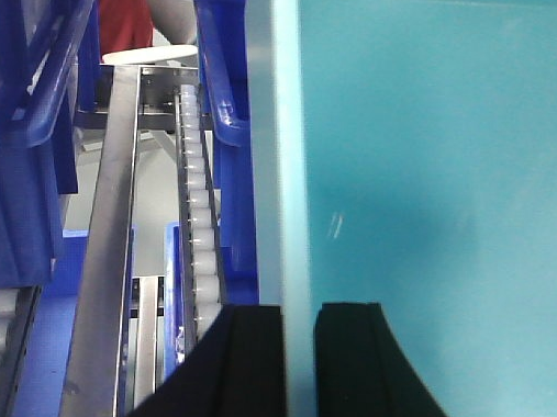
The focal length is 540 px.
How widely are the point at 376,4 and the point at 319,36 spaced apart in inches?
1.00

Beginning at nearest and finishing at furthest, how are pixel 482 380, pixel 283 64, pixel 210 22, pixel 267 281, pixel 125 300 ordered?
pixel 283 64
pixel 267 281
pixel 482 380
pixel 125 300
pixel 210 22

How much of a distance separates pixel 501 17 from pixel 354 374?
175 mm

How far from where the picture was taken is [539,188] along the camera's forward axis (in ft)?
0.680

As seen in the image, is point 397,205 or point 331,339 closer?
point 331,339

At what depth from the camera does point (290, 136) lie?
111 mm

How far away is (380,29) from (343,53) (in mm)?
17

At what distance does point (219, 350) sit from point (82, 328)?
1.226 ft

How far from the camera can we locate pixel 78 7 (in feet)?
1.948

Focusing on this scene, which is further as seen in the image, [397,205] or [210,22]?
[210,22]

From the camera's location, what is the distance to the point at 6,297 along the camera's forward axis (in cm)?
48.5

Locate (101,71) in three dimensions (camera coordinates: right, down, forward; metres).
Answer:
(-0.258, -0.200, 0.796)

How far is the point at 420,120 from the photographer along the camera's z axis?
20.9 centimetres

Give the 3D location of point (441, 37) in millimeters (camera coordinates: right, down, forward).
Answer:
(64, -67, 209)

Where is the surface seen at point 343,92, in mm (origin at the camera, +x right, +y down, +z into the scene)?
(26, -47, 215)

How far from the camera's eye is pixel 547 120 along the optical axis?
0.679 feet

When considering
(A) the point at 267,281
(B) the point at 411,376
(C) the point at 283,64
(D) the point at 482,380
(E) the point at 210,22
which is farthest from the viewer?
(E) the point at 210,22

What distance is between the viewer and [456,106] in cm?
20.8

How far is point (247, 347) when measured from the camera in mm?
95

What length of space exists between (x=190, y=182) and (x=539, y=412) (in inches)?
21.06

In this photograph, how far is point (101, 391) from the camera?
39.3cm

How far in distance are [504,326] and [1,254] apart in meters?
0.400
